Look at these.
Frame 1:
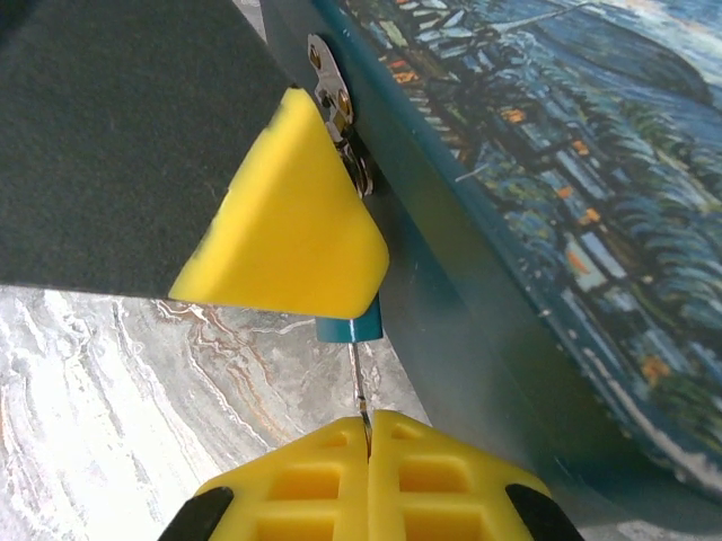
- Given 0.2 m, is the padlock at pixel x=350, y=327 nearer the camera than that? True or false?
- True
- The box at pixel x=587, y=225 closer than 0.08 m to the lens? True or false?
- True
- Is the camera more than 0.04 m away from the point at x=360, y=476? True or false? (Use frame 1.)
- True
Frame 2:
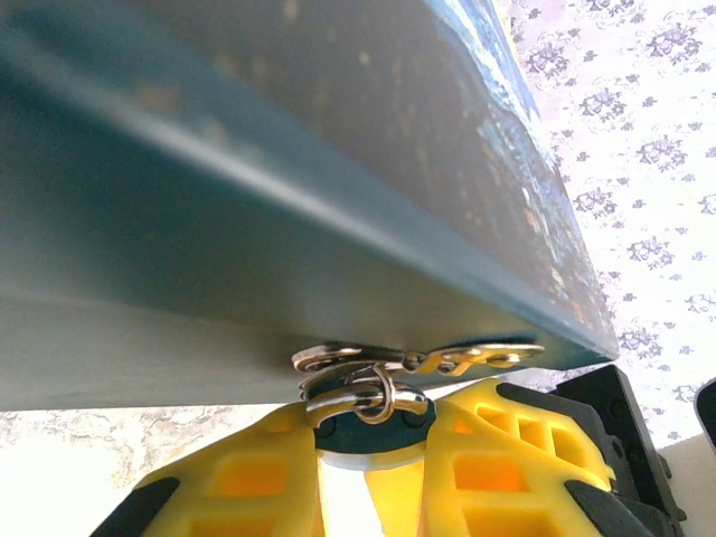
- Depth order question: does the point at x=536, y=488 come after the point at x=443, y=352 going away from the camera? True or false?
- False
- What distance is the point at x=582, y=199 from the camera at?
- 0.555 m
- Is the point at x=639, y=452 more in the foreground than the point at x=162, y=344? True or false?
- False
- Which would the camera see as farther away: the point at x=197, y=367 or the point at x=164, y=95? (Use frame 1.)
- The point at x=197, y=367
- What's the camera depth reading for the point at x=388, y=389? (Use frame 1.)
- 0.152 m
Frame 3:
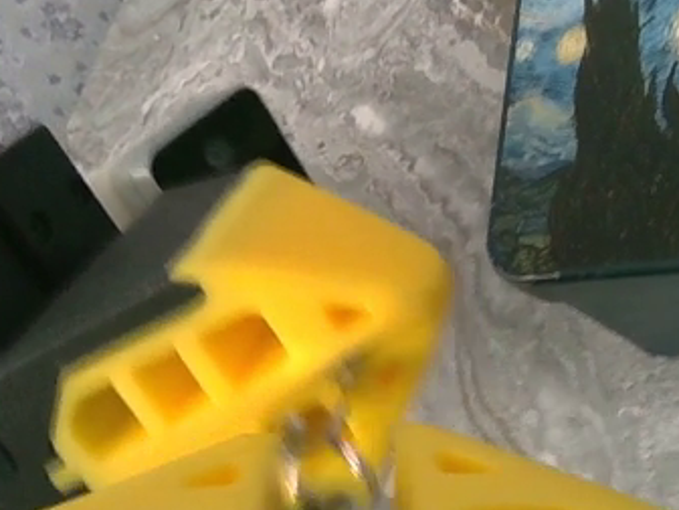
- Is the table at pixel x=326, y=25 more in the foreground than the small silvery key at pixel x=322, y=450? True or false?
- False
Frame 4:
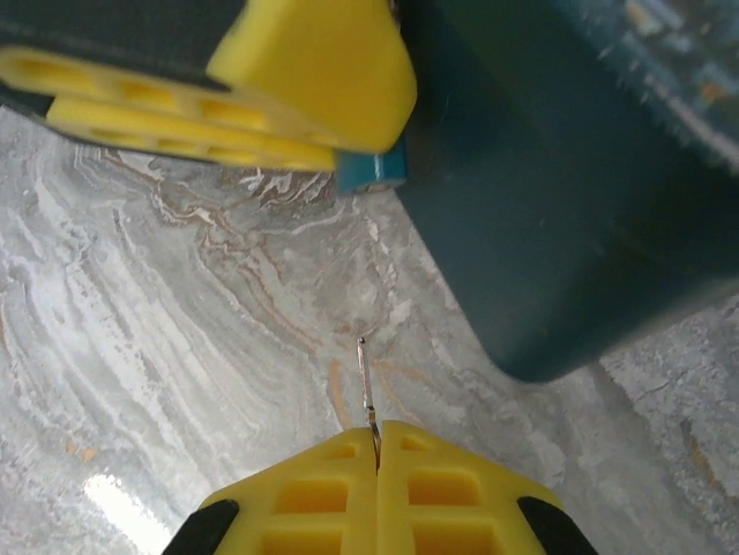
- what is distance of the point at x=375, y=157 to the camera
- 0.090 m
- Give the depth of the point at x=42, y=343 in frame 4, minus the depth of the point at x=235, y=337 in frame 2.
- 0.099 m
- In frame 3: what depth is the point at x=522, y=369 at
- 0.280 m
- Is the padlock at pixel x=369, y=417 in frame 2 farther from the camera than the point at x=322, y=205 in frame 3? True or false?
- False
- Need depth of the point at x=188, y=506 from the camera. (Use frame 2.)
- 0.056 m
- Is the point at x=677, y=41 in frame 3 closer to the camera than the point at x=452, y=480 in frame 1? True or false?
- False
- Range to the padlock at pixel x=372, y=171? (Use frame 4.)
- 0.091 m
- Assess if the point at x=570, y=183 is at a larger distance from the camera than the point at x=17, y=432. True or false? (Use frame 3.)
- True
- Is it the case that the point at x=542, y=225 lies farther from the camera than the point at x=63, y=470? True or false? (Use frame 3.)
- True
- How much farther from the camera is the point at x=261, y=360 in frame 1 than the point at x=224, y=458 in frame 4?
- 0.023 m
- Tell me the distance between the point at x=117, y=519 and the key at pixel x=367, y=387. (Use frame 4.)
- 0.088 m
